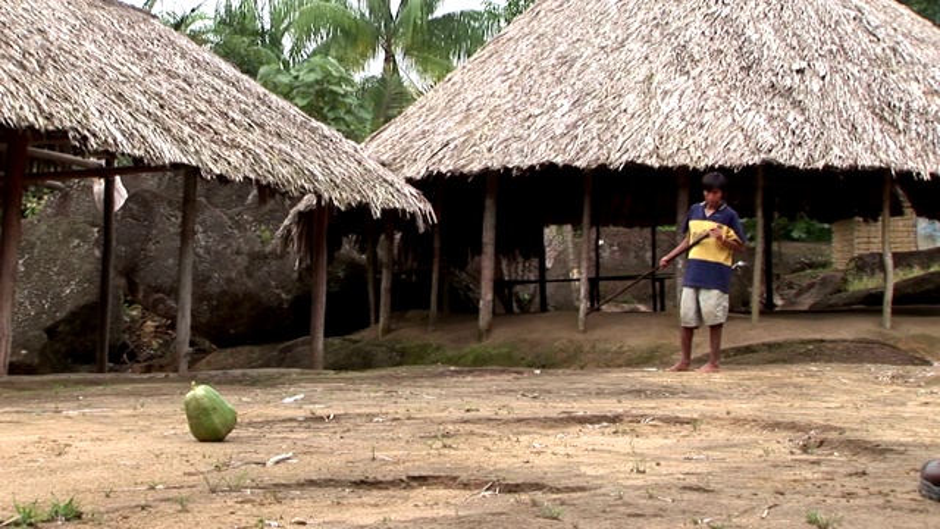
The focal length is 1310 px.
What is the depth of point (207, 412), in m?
4.81
